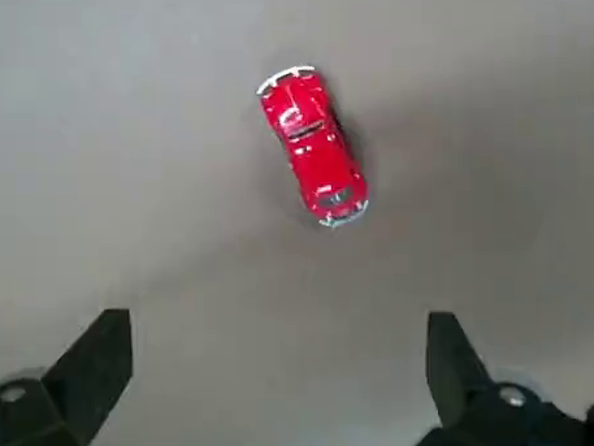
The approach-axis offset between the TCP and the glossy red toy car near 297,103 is 199 millimeters.
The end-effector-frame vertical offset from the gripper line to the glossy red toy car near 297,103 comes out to 62 millimeters up.
